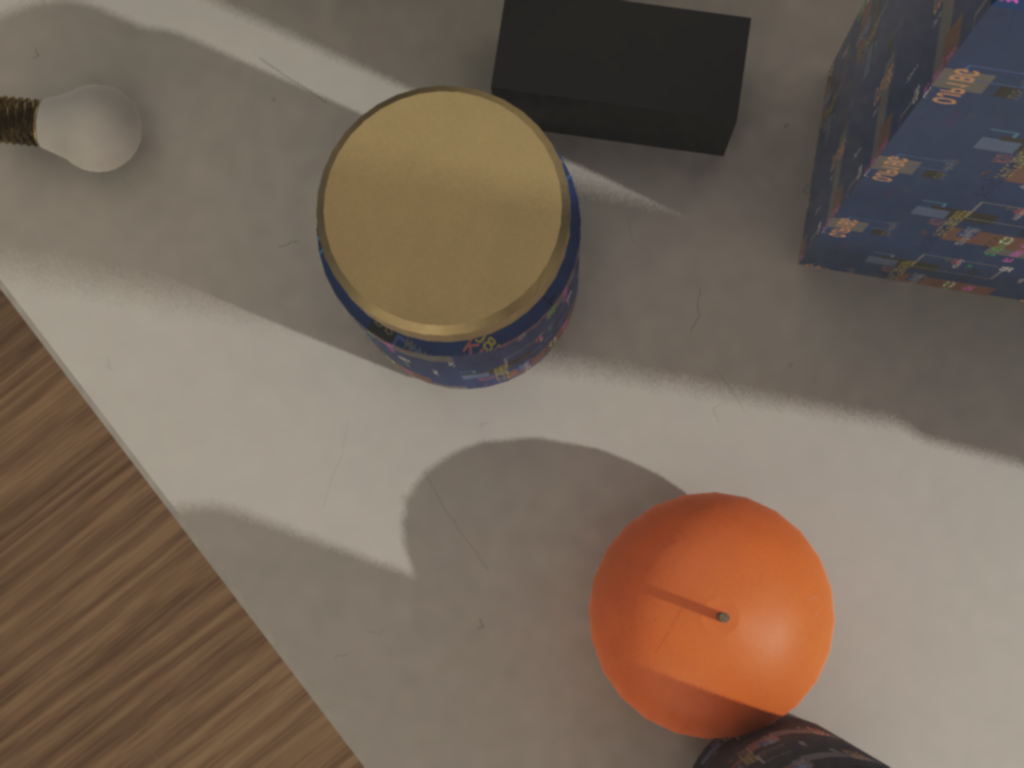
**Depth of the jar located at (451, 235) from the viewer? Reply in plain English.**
Along the camera's viewing axis, the jar located at (451, 235) is 386 mm out.

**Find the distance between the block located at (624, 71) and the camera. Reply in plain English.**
The depth of the block located at (624, 71) is 450 mm.

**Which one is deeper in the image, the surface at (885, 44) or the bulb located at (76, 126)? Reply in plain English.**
Of the bulb located at (76, 126) and the surface at (885, 44), the one sitting further away is the bulb located at (76, 126).

